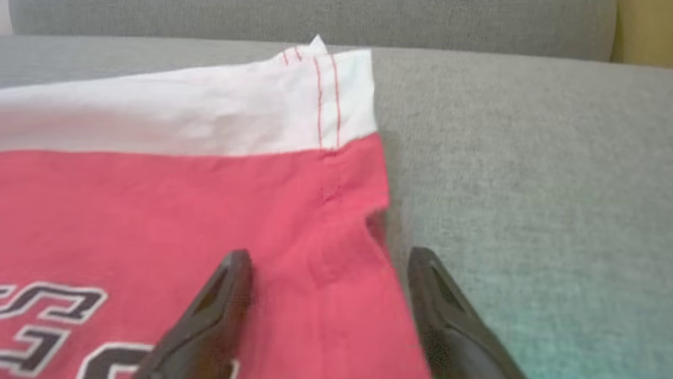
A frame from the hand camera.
Camera-wise, pixel (303, 162) or pixel (175, 88), which is closer?
Pixel (303, 162).
Please identify which of pixel (431, 256) and pixel (246, 145) is nearest the camera.
Pixel (431, 256).
For the log: distance between pixel (375, 219) and pixel (175, 88)? Give it in millimeters.
Approx. 97 mm.
In this image, is pixel (375, 219) over 56 mm away from the camera? (Y/N)
Y.
